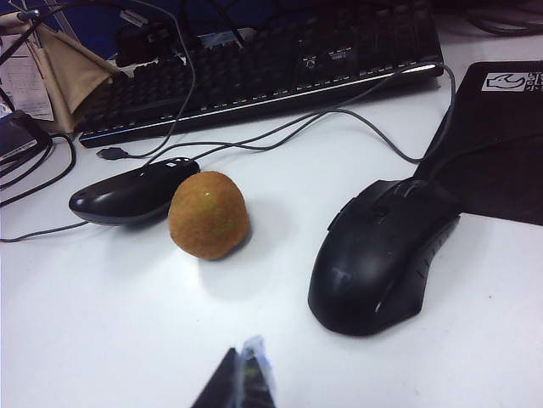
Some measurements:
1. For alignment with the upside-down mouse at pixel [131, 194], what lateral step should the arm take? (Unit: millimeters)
113 millimeters to the left
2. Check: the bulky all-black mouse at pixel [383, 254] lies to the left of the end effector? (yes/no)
no
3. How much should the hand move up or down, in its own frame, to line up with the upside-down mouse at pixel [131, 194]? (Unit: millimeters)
77 millimeters down
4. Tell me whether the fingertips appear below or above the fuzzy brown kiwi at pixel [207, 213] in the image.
below
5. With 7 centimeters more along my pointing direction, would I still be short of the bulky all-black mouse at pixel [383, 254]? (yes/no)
yes
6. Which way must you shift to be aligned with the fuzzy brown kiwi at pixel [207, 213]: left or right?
left
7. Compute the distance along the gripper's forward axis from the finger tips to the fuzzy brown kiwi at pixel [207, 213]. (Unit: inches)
6.0 inches
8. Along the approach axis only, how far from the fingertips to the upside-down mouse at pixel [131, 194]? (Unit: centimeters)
20.8 centimeters
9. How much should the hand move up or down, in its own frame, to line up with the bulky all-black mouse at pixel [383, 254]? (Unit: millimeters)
50 millimeters down
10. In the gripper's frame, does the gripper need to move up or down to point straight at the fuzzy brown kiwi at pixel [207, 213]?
down
